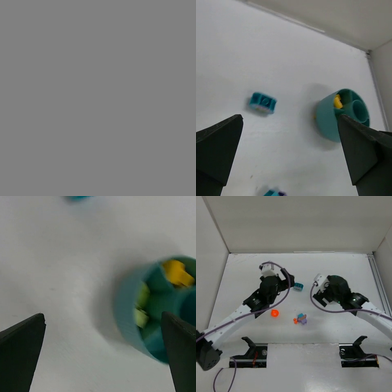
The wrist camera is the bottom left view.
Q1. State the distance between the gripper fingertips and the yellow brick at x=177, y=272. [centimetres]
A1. 16.6 cm

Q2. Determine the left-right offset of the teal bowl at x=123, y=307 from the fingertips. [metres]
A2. 0.024 m right

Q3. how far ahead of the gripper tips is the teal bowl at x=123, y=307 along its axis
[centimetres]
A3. 7.9 cm

